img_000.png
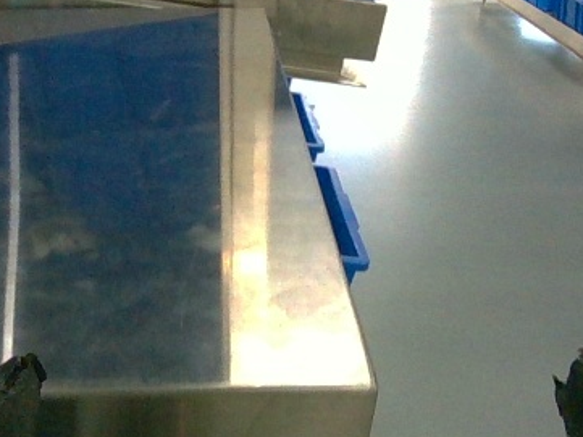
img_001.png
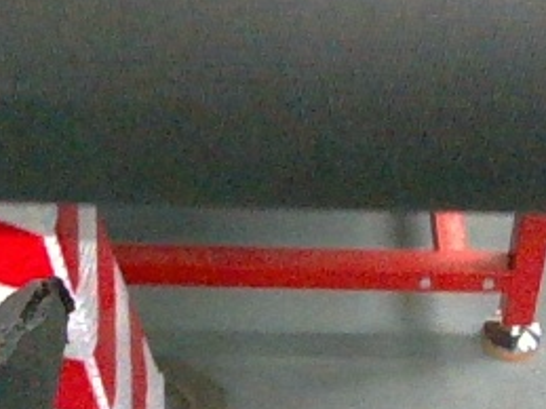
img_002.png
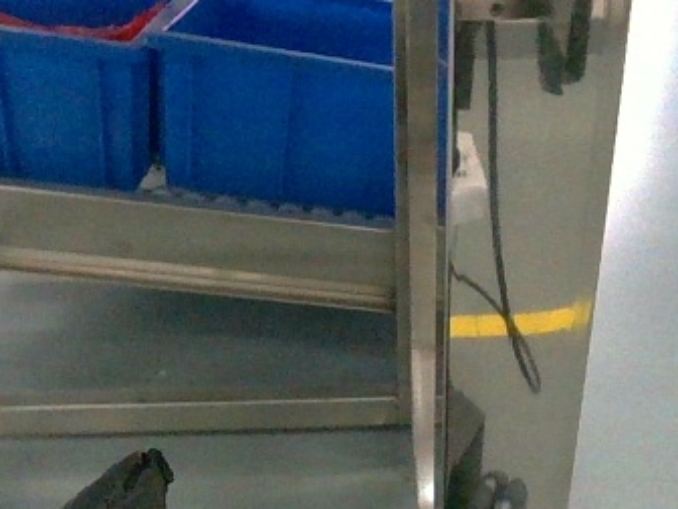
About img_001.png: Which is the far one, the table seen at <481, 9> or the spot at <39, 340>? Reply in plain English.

Comparing the spot at <39, 340> and the table seen at <481, 9>, the more distant object is the table seen at <481, 9>.

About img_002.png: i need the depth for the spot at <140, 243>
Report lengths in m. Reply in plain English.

The camera sees the spot at <140, 243> at a depth of 0.907 m.

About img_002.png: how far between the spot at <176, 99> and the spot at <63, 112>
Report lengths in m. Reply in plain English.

The Euclidean distance from the spot at <176, 99> to the spot at <63, 112> measures 0.119 m.

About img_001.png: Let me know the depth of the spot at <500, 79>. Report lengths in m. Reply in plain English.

Looking through the camera, the spot at <500, 79> is about 0.246 m away.

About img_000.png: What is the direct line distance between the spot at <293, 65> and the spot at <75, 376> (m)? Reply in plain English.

The distance of the spot at <293, 65> from the spot at <75, 376> is about 0.627 m.

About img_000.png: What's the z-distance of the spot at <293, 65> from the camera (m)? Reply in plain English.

From where the picture was taken, the spot at <293, 65> is about 0.797 m away.

